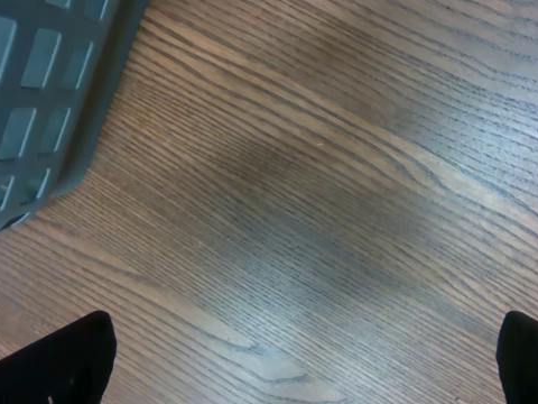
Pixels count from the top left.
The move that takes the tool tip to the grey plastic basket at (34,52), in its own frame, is 11.8 cm to the left, 6.2 cm up and 10.3 cm forward.
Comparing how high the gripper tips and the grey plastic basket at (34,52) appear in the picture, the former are lower.
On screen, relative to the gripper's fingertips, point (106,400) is lower.
